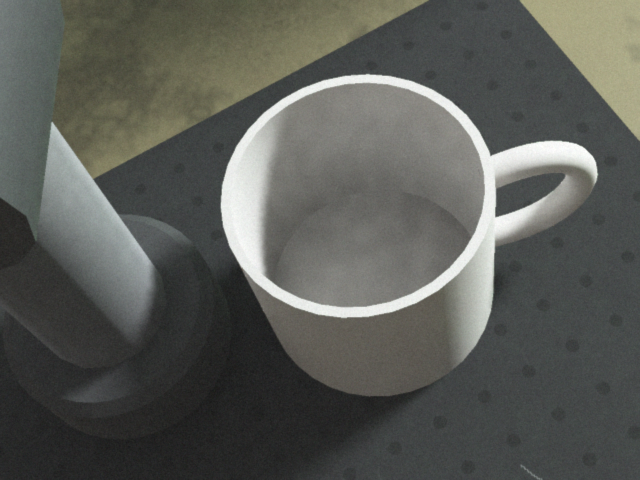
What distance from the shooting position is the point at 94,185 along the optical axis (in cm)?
28.4

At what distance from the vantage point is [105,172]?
16.10 inches

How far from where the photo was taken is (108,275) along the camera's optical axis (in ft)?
0.962

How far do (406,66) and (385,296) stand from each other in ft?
0.340

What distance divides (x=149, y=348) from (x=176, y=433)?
0.040 metres

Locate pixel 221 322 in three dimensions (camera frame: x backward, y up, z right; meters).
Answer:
(-0.351, -0.029, -0.034)

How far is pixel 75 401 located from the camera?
329 mm

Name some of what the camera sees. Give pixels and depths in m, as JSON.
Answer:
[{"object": "mug", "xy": [381, 227], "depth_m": 0.375}]

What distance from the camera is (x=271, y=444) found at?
34.9cm

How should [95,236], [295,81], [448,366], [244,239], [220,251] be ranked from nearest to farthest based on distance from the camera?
[95,236] < [244,239] < [448,366] < [220,251] < [295,81]

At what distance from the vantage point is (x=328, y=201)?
1.250 feet

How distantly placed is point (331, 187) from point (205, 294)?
0.218ft

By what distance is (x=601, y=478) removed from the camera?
1.075 ft

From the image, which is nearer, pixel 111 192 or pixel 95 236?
pixel 95 236

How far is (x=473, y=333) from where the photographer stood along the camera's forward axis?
0.341 meters

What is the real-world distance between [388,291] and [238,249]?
0.270 ft

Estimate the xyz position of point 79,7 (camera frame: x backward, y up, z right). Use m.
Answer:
(-0.451, 0.105, -0.108)

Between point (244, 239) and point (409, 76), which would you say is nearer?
point (244, 239)
